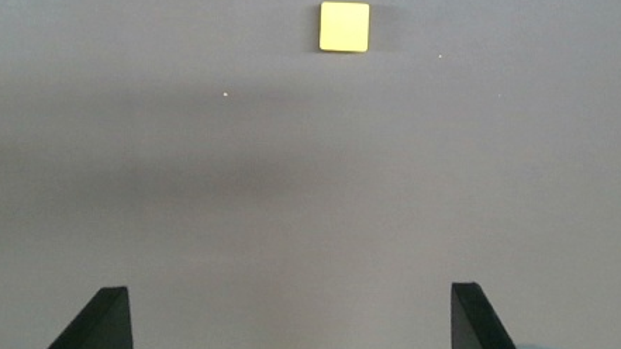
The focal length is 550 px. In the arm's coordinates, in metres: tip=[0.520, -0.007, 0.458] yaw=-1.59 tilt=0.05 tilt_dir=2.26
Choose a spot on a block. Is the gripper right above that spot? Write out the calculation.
Block: pixel (344, 26)
Spot straight below the gripper: (328, 89)
Gap right in the picture ≈ 0.019 m
Gap up in the picture ≈ 0.071 m
Picture right, in the arm's axes = (cos(yaw), sin(yaw)) = (cos(-1.59), sin(-1.59)) = (-0.019, -1.000)
Picture up, in the arm's axes = (-sin(yaw), cos(yaw)) = (1.000, -0.019)
Move = gap right × picture right + gap up × picture up = 0.019 × (-0.019, -1.000) + 0.071 × (1.000, -0.019) = (0.071, -0.020) m
Goal = tip + move = (0.520, -0.007) + (0.071, -0.020) = (0.591, -0.027) m
Length of the move = √(0.071² + (-0.020)²) = 0.074 m
Lined up (within 0.02 m)? 0.074 ≥ 0.02, so no
